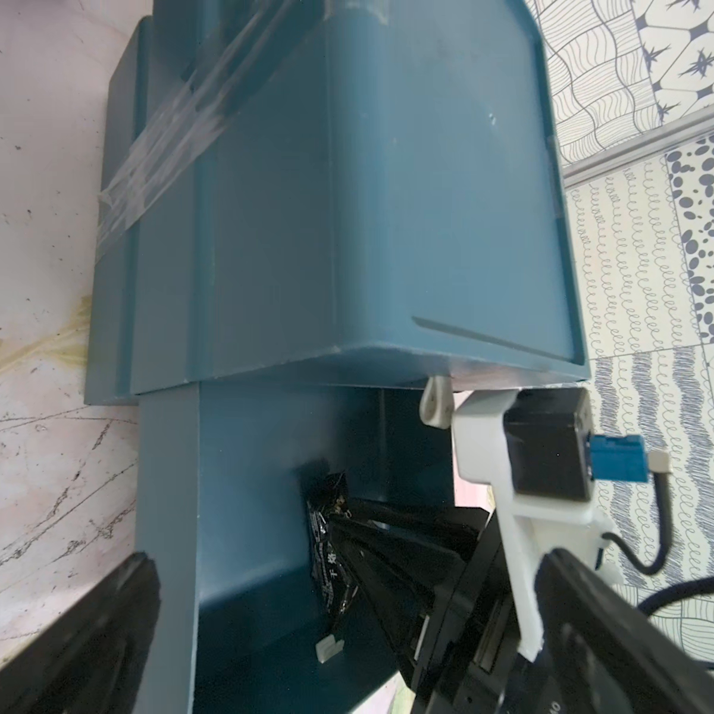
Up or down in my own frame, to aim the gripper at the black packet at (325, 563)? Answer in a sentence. For pointing at the black packet at (325, 563), the required vertical shift in the tool frame is down.
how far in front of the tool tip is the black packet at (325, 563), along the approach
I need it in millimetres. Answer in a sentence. Projected onto the approach axis, the distance from the fingertips to the black packet at (325, 563) comes to 117 mm.
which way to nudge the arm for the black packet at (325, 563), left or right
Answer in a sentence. With the gripper as reference, the black packet at (325, 563) sits to the left.
